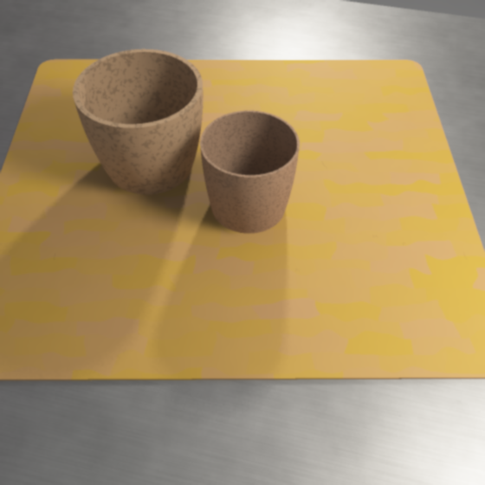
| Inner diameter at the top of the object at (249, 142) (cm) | 8 centimeters |
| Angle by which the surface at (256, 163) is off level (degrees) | 83° |
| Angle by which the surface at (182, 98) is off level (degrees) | 82° |
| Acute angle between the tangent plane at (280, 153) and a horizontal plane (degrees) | 85° |
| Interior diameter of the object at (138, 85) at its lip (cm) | 11 centimeters |
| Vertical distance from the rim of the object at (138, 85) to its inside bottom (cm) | 9 centimeters |
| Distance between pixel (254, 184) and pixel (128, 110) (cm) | 19 centimeters |
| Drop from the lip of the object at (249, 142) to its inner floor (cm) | 8 centimeters |
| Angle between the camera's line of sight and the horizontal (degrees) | 51° |
